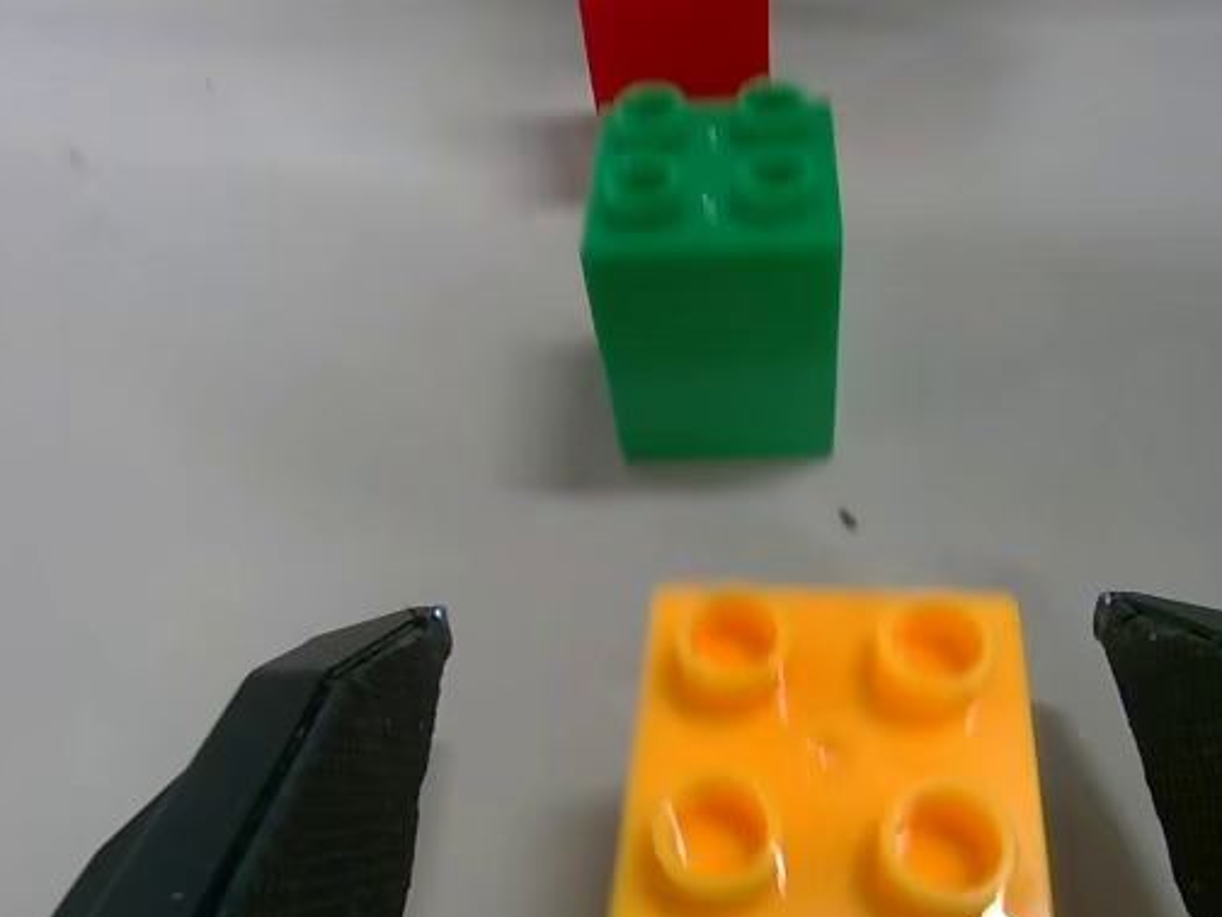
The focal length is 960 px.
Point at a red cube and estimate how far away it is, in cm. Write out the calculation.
Location: (704, 47)
Endpoints: (587, 54), (767, 54)
Span in pixels = 767 - 587 = 180 px
Actual span ≈ 3.0 cm
Distance = focal length * actual span / span in pixels = 960 * 3.0 / 180 = 16.0 cm
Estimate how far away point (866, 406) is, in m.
0.137
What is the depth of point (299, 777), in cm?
6.6
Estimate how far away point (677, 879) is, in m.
0.070
